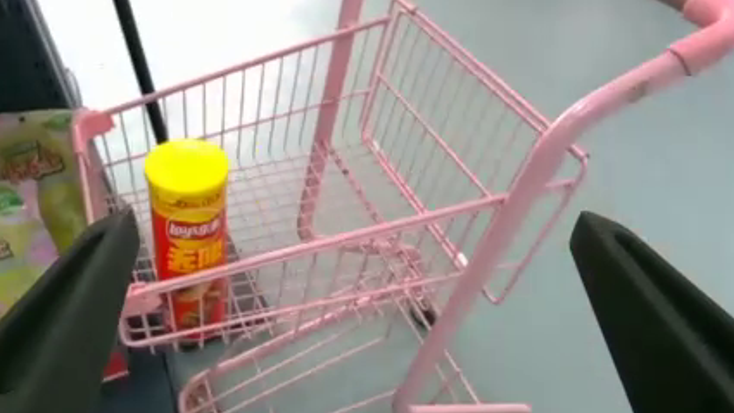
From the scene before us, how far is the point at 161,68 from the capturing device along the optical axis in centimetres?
211.9

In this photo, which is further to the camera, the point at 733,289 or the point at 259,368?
the point at 733,289

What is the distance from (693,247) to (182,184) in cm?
161.3

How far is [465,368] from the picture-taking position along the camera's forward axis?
4.353 feet

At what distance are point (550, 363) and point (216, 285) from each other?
3.378ft

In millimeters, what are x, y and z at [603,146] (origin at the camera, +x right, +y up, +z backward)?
(758, 190, -1953)

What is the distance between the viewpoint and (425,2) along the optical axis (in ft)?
8.673

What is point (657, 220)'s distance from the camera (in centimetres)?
173.4

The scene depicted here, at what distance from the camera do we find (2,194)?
591 mm

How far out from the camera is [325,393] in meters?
1.224

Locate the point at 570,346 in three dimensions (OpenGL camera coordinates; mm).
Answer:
(482, -337, -1395)

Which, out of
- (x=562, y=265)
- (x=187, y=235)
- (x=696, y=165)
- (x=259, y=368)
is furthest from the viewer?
(x=696, y=165)

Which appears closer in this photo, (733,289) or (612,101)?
(612,101)

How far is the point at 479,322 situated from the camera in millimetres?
1411

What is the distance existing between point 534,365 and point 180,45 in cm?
174.3

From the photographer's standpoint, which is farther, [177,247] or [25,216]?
[25,216]

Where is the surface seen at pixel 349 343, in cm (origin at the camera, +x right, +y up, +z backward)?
(-4.2, -32.1, -132.0)

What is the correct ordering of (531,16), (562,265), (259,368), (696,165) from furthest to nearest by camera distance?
(531,16) > (696,165) > (562,265) > (259,368)

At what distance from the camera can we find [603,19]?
8.513ft

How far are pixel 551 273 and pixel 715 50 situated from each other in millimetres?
1077

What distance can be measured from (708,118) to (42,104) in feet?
6.837

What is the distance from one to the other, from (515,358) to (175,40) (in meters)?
1.751

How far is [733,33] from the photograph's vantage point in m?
0.518
